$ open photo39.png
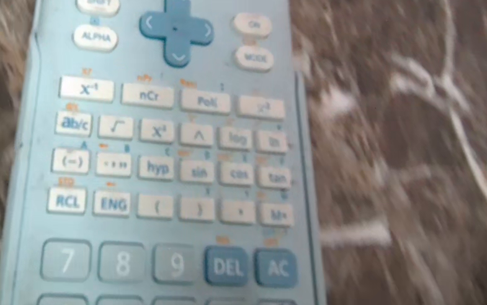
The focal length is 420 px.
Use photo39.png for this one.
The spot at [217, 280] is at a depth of 0.103 m.
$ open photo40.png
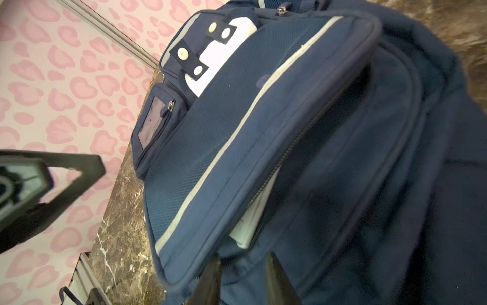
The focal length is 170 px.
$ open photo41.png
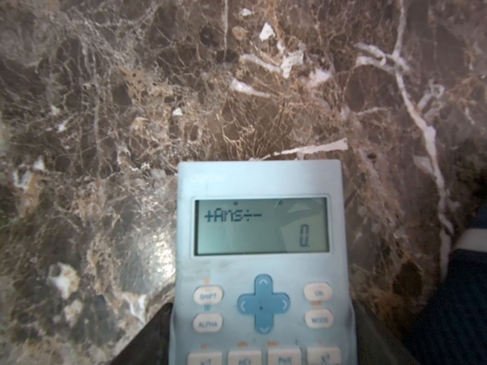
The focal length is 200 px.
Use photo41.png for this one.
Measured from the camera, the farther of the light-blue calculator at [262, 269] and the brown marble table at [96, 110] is the brown marble table.
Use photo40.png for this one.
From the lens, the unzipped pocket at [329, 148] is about 0.130 m away.
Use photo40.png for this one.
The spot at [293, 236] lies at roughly 0.126 m from the camera.
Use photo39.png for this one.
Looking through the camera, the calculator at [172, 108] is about 0.105 m away.
